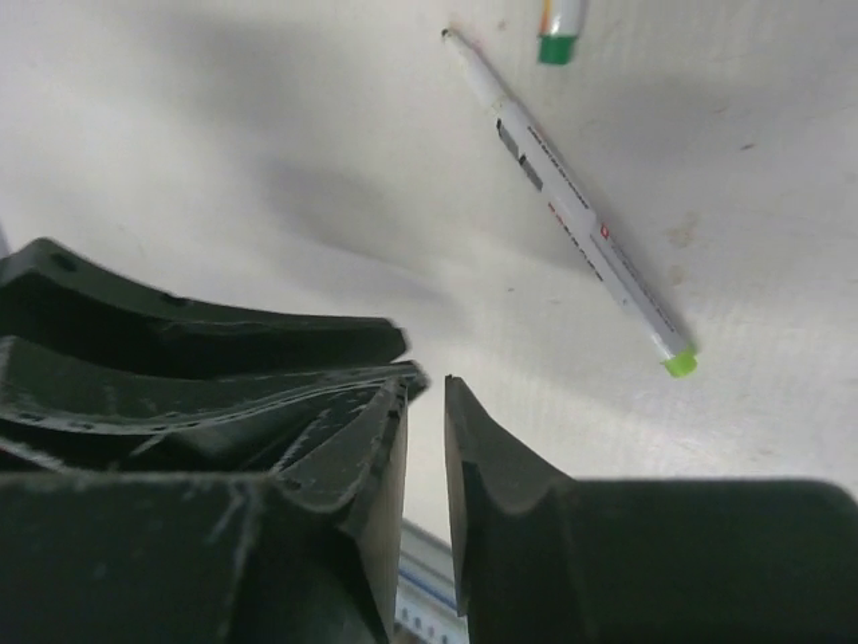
Vertical direction in the photo, the lime green-capped marker at <561, 26> to the white-barrelled marker at <523, 140>: down.
Decreasing the gripper's distance from the lime green-capped marker at <561, 26> requires a lateral move to the right.
In image coordinates, the gripper lies on the following side of the white-barrelled marker at <523, 140>: left.
